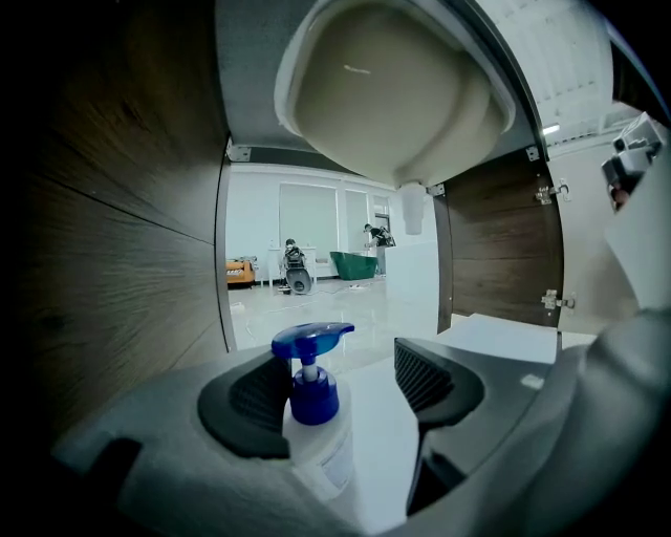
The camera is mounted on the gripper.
<question>From where the camera stands, is the point at (362, 155) or the point at (369, 269) closer?</question>
<answer>the point at (362, 155)</answer>
<question>From where the camera stands, is the point at (317, 264) or the point at (381, 221) closer?</question>
<answer>the point at (317, 264)</answer>
<question>From where the camera stands, is the point at (349, 250) or the point at (255, 209) closer?</question>
<answer>the point at (255, 209)</answer>
